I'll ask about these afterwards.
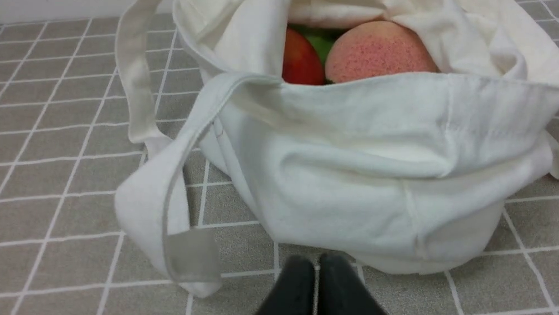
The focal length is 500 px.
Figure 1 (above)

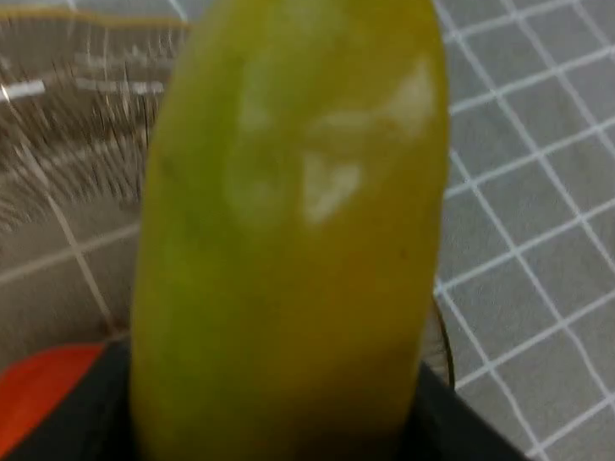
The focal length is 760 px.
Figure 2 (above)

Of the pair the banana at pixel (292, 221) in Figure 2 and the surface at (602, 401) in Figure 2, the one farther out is the surface at (602, 401) in Figure 2.
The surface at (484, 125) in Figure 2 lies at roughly 41.4 cm from the camera.
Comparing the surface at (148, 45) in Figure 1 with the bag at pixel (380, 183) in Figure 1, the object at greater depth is the surface at (148, 45) in Figure 1.
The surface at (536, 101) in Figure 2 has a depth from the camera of 43.8 cm.
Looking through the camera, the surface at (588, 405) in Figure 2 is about 36.6 cm away.
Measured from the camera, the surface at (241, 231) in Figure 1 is 31.4 cm away.
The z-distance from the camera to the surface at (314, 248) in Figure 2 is 7.9 cm.
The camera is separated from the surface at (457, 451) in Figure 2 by 8.7 cm.
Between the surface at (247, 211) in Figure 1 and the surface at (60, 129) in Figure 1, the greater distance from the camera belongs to the surface at (60, 129) in Figure 1.
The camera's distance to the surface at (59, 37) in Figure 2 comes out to 29.2 cm.
